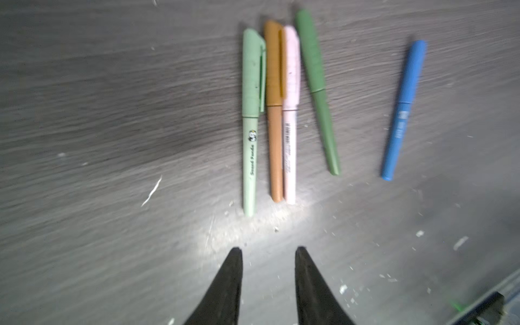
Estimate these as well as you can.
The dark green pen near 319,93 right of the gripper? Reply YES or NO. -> YES
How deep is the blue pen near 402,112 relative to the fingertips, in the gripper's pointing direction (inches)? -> Approx. 5.1 in
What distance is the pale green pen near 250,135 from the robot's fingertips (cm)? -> Approx. 8.4 cm
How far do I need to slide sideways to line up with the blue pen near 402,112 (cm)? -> Right: 14.7 cm
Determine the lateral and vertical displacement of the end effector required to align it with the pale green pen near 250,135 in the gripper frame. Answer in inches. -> Left: 0.4 in; up: 1.4 in
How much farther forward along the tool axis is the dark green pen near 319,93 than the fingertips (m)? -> Approx. 0.102 m
